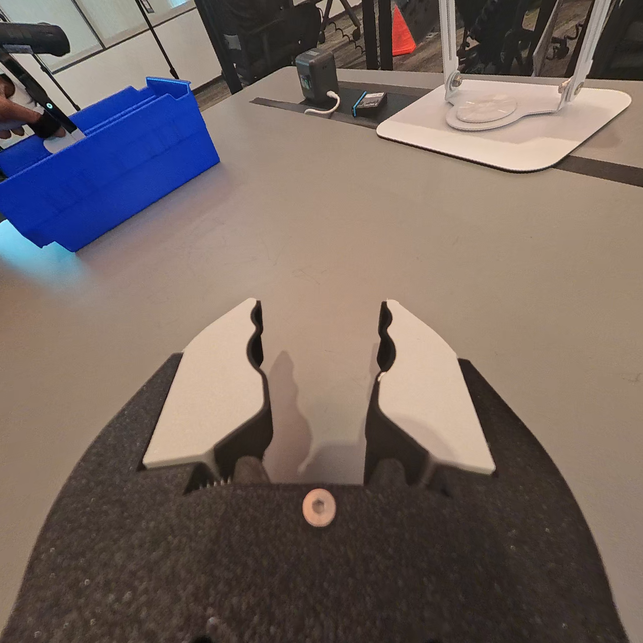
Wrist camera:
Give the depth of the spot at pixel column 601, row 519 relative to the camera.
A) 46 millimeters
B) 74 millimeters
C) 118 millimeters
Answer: C
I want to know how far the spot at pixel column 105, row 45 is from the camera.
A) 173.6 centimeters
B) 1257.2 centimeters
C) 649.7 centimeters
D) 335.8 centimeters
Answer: D
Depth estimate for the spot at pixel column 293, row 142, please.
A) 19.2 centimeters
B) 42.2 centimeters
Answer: B
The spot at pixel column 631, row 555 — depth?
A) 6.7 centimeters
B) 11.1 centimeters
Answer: B
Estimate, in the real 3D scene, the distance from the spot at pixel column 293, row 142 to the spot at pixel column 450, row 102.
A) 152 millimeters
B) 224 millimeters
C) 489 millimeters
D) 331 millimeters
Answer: B
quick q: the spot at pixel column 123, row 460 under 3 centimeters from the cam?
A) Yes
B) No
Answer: B
